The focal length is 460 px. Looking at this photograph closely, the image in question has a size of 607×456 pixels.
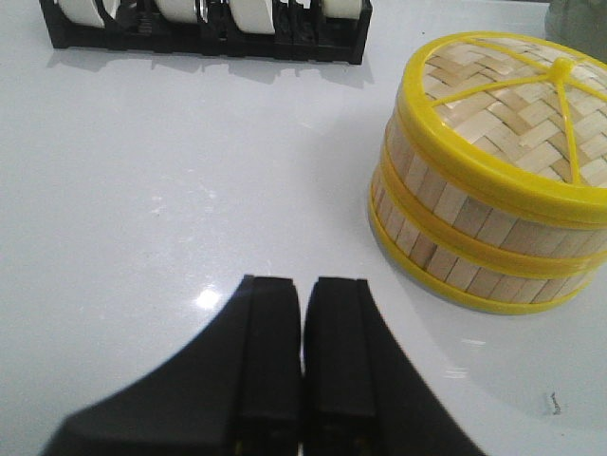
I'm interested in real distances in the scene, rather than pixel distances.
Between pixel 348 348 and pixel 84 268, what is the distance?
1.162ft

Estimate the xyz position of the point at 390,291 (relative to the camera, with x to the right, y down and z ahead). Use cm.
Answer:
(7.4, 7.3, 40.2)

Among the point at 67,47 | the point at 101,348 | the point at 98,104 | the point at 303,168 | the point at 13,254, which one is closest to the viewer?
the point at 101,348

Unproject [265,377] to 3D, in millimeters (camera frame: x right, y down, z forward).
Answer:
(-7, 29, 80)

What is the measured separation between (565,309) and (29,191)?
19.46 inches

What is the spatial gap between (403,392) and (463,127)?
28.5 cm

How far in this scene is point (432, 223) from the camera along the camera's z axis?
1.201 ft

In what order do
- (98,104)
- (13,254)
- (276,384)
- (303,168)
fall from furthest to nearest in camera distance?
(98,104) > (303,168) > (13,254) > (276,384)

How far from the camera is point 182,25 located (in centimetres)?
61.6

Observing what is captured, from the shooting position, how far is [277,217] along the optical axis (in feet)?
1.459

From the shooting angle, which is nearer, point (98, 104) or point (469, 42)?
point (469, 42)

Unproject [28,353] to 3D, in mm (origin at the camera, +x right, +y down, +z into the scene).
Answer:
(-196, 105, 334)

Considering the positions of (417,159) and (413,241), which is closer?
(417,159)

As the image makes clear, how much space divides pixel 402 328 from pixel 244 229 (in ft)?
0.540

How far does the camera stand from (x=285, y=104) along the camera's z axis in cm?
57.1

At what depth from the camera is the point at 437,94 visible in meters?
0.356

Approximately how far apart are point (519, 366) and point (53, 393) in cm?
34.2

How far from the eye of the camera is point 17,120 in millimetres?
500

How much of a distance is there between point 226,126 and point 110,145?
12.4cm

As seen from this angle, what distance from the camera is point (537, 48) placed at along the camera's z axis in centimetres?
40.9

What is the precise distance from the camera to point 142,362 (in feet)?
1.108

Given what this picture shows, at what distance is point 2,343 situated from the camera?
0.337m

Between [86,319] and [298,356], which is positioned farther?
[86,319]
